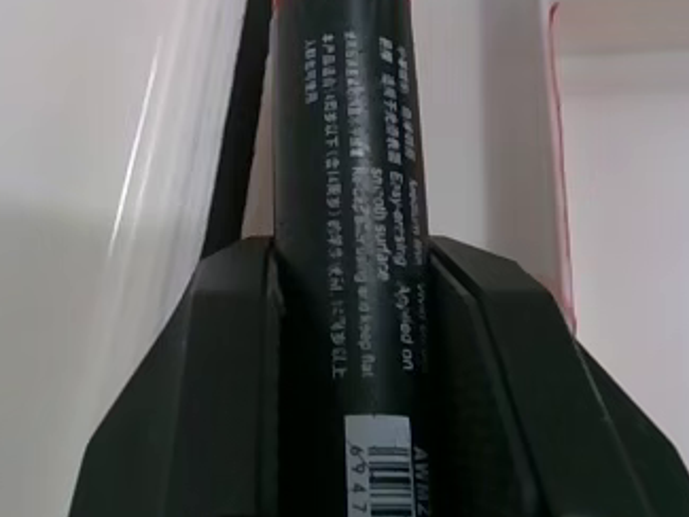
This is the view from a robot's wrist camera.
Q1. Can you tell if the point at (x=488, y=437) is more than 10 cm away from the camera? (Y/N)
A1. N

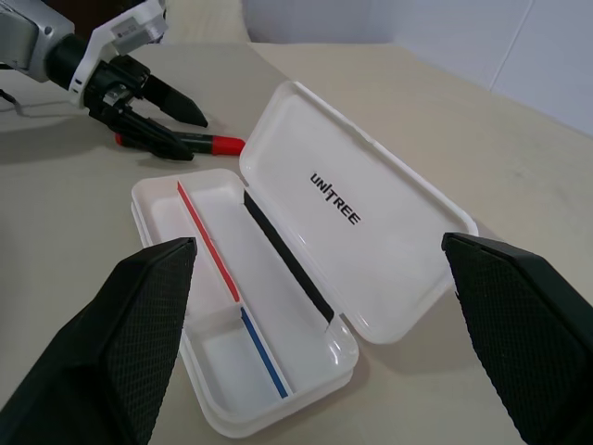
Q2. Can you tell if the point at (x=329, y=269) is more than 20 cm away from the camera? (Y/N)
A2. Y

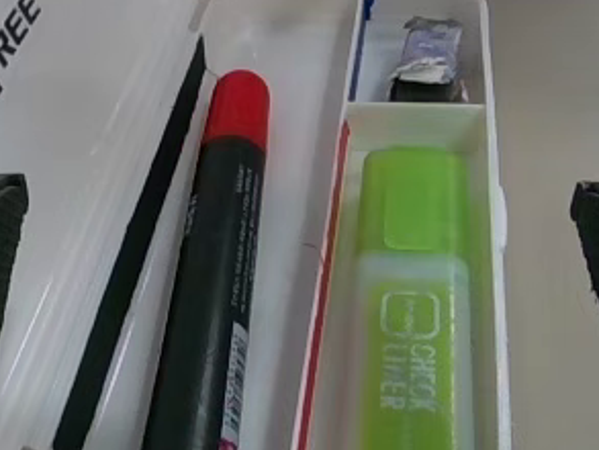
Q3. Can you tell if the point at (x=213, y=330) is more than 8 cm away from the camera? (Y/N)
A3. Y

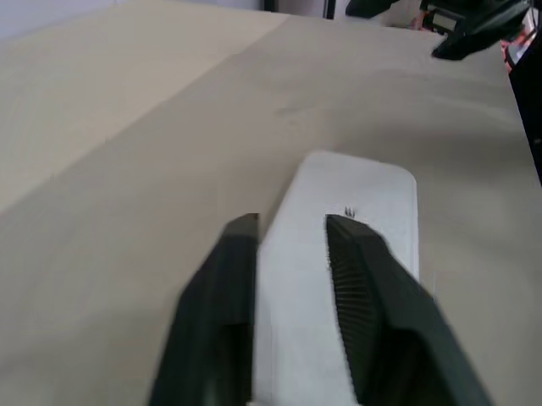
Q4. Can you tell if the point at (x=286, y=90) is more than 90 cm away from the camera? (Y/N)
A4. N

